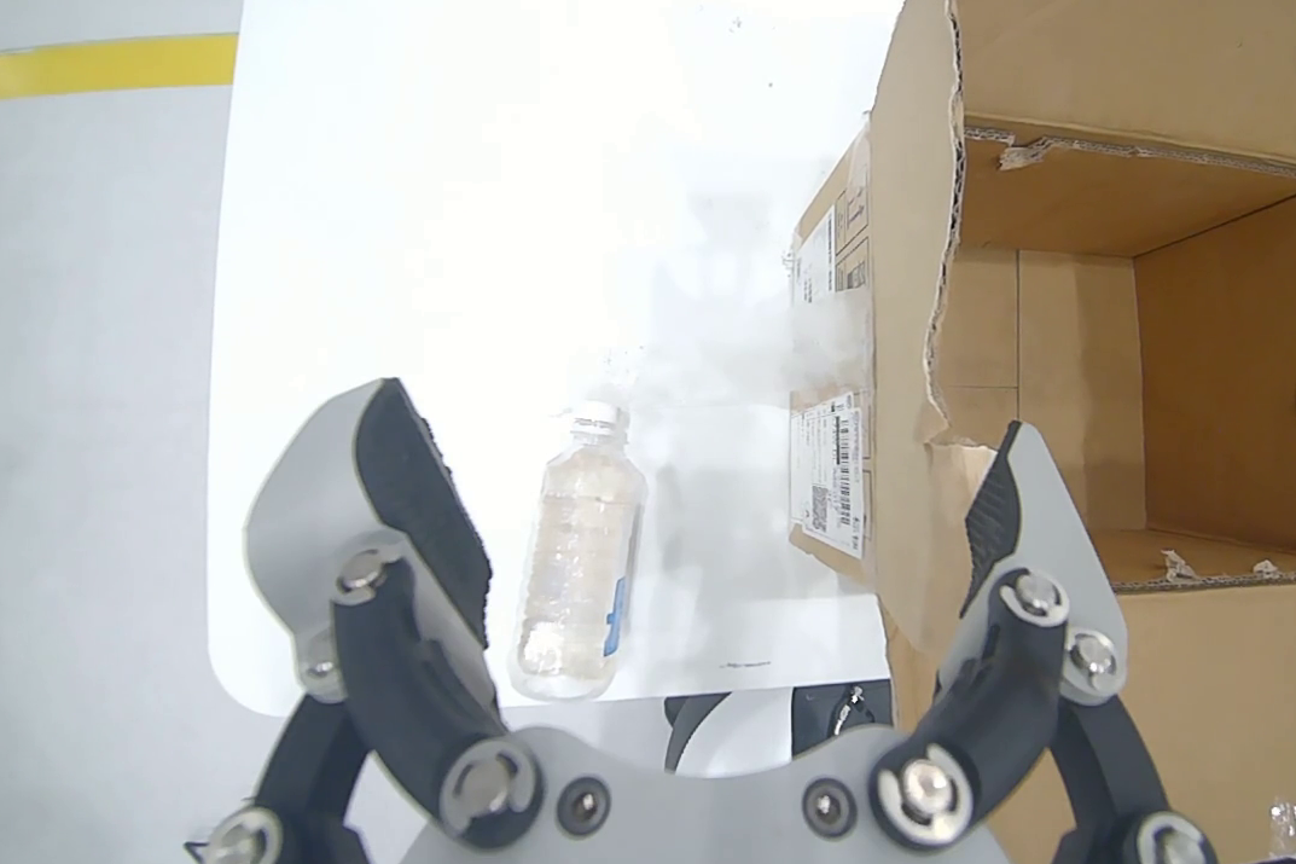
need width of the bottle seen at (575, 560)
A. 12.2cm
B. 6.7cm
B
